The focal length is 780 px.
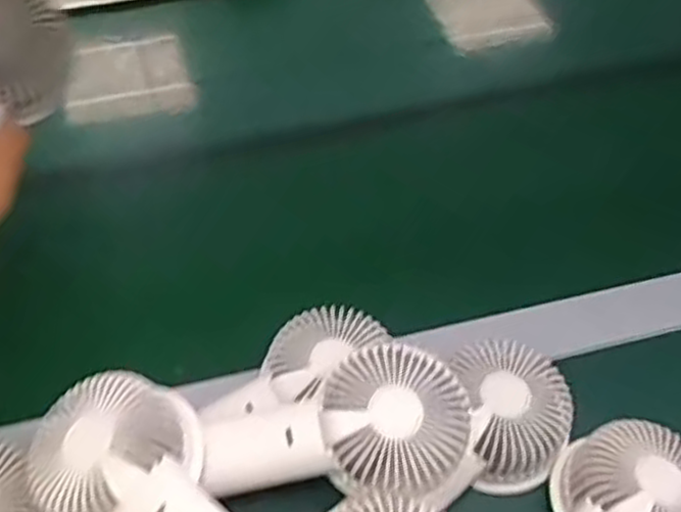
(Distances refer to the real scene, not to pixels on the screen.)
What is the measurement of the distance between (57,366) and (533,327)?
592 millimetres

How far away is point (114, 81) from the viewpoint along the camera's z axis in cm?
67.9

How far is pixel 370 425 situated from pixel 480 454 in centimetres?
8.3

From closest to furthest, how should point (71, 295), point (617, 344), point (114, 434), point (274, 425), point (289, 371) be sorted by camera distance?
point (114, 434), point (274, 425), point (289, 371), point (617, 344), point (71, 295)

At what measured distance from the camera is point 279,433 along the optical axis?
41.3 cm

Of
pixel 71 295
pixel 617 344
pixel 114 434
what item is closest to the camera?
pixel 114 434

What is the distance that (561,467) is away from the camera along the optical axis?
1.546ft

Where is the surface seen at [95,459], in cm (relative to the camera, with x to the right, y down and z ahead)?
(-12.0, 9.9, 37.0)

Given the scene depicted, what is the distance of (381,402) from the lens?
0.41 metres

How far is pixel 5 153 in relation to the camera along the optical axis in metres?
0.42

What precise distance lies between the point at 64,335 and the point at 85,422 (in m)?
0.55

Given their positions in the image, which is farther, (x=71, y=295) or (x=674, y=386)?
(x=71, y=295)

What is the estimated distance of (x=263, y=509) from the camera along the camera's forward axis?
0.44m

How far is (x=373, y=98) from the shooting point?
0.85m

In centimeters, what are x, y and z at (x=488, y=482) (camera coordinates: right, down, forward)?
(8.7, 13.4, 46.9)

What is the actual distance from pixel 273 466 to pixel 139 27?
46.8 cm

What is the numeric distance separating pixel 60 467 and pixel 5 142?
0.18 metres

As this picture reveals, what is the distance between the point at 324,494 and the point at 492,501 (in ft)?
0.32

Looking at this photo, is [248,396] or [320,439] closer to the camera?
[320,439]

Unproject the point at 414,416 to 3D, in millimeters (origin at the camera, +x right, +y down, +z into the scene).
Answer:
(37, 83, 407)

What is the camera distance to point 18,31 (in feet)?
1.45

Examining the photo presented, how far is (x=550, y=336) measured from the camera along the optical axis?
0.55 m

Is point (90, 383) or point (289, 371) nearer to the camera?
point (90, 383)
